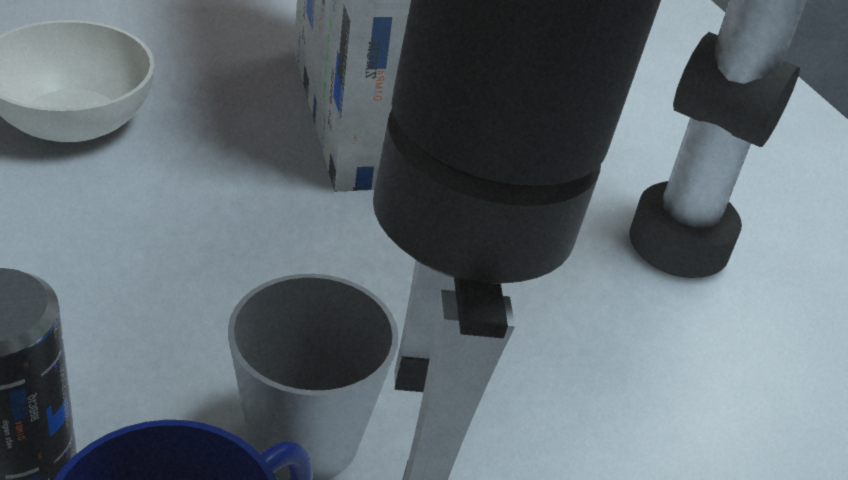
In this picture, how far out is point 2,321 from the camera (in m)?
0.439

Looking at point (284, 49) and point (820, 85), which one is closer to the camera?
point (284, 49)

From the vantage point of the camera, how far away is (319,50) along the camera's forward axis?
2.526ft

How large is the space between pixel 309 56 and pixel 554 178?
54.6cm

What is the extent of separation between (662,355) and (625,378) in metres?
0.035

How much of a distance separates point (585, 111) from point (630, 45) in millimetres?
20

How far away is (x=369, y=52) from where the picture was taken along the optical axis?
68.1cm

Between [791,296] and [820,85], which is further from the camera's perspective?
[820,85]

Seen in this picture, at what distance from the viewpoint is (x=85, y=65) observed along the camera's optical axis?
79.7 centimetres

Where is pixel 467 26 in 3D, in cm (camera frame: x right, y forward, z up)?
(1.1, 26.9, 5.3)

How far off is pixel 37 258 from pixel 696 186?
41.4 centimetres

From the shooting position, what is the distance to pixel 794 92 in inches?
36.89

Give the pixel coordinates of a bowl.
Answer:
(72, 79)

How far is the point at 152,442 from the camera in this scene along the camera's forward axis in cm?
44.1

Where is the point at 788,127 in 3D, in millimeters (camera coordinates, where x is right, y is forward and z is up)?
(300, 891, 92)

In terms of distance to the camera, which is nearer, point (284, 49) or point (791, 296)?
point (791, 296)

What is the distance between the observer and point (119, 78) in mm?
792

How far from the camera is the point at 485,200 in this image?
29.5cm
